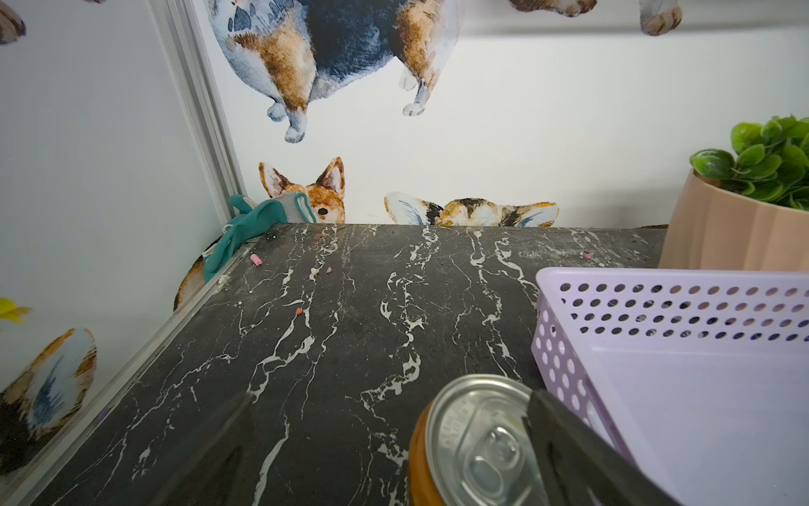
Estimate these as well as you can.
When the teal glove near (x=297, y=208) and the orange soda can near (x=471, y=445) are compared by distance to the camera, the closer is the orange soda can.
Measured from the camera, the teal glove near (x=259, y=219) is 457 millimetres away.
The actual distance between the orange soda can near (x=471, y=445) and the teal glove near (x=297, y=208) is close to 459 millimetres.
